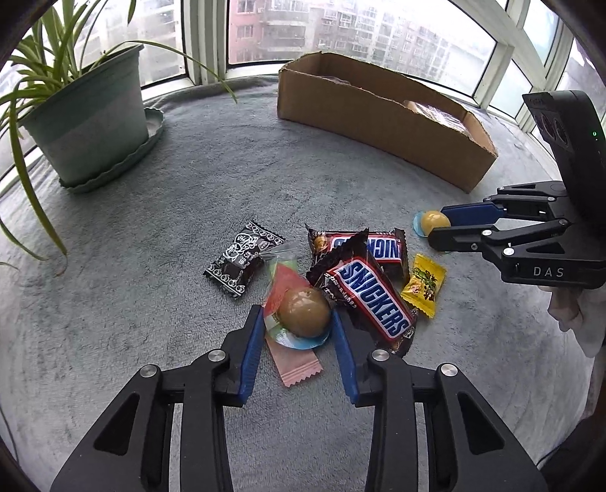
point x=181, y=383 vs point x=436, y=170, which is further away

point x=436, y=170

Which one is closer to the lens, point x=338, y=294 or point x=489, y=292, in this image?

point x=338, y=294

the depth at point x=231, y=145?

203 mm

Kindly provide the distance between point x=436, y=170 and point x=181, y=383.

278 mm

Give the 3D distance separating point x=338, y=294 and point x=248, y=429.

87 mm

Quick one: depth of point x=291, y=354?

115 mm

